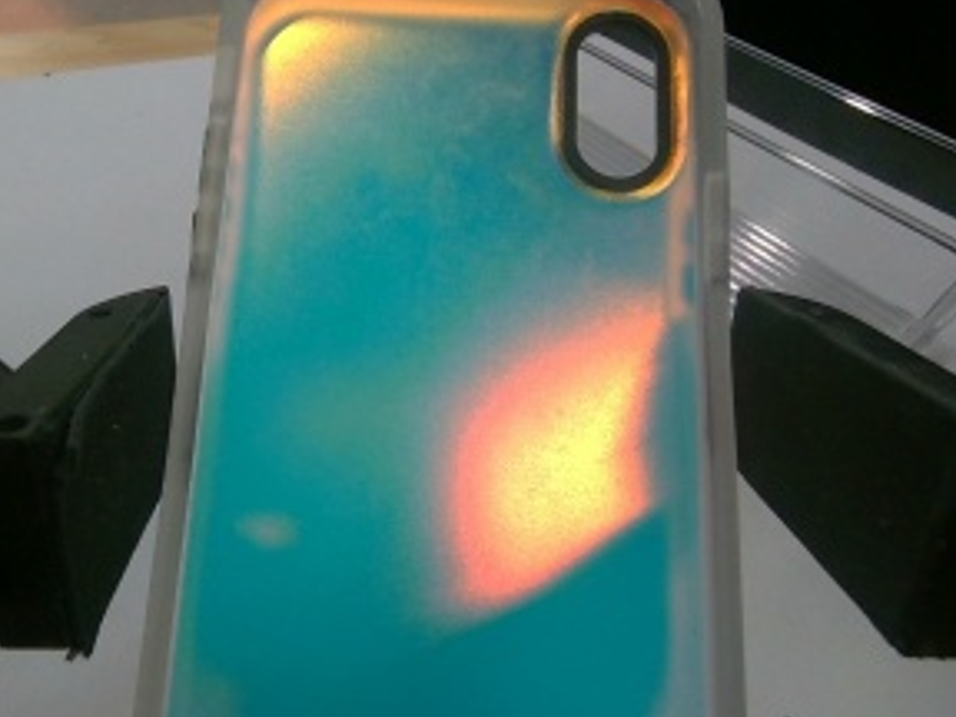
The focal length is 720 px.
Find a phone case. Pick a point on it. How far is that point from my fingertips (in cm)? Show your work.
Where the fingertips would meet: at (439, 335), depth ≈ 11.2 cm
Phone case: at (446, 549), depth ≈ 8.0 cm
Forward = object depth - fingertip depth = 8.0 - 11.2 = -3.2 cm
Right of the fingertips ≈ -0.2 cm
Down from the fingertips ≈ 2.3 cm
Total distance = sqrt(forward^2 + right^2 + down^2) = sqrt((-3.2)^2 + (-0.2)^2 + 2.3^2) = 3.9 cm
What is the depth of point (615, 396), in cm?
8.3
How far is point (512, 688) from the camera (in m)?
0.08
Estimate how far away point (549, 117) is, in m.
0.09
